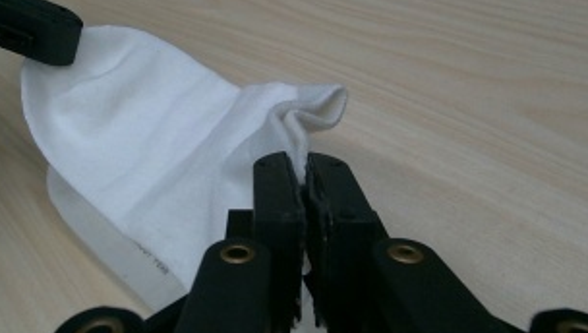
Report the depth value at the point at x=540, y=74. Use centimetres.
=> It's about 21.3 centimetres away.
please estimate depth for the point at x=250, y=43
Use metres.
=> 0.261 metres from the camera.
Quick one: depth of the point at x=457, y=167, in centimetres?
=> About 19.2 centimetres.
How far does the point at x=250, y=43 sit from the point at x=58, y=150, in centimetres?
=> Around 13.1 centimetres.
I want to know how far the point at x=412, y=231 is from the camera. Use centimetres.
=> I'd estimate 17.9 centimetres.
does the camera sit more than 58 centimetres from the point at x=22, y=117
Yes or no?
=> No.
